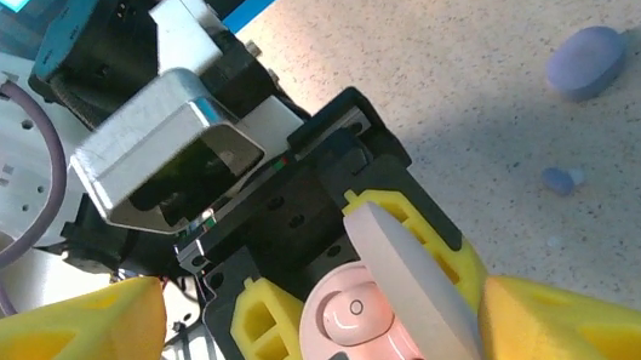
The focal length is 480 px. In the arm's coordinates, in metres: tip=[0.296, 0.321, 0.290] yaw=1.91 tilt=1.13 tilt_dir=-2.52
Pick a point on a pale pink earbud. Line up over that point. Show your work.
Pale pink earbud: at (359, 314)
Spot straight below the gripper: (413, 338)
Offset right in the picture ≈ -0.013 m
Offset up in the picture ≈ 0.007 m
Picture right, in the arm's axes = (cos(yaw), sin(yaw)) = (cos(1.91), sin(1.91)) = (-0.333, 0.943)
Picture up, in the arm's axes = (-sin(yaw), cos(yaw)) = (-0.943, -0.333)
Move = offset right × picture right + offset up × picture up = -0.013 × (-0.333, 0.943) + 0.007 × (-0.943, -0.333) = (-0.002, -0.015) m
Goal = tip + move = (0.296, 0.321) + (-0.002, -0.015) = (0.294, 0.306) m
Distance to move = √((-0.002)² + (-0.015)²) = 0.015 m
Lined up before moving (within 0.02 m)? 0.015 < 0.02, so yes
